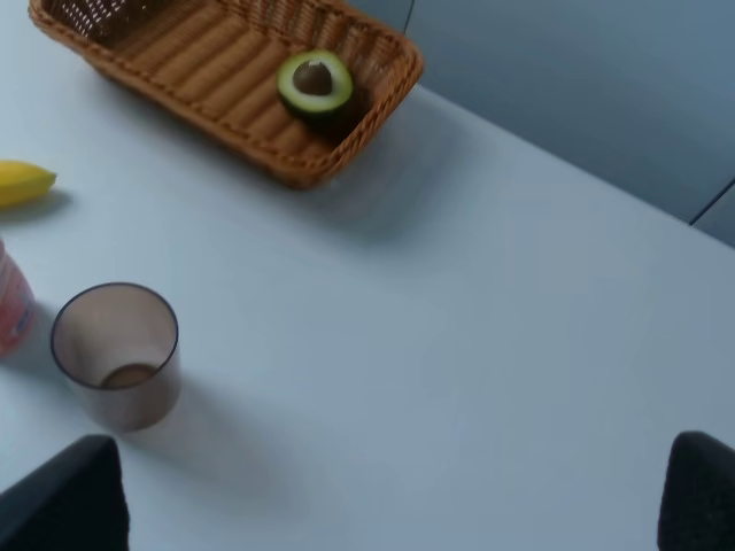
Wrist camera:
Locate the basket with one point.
[184, 68]
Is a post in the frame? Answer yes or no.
No.
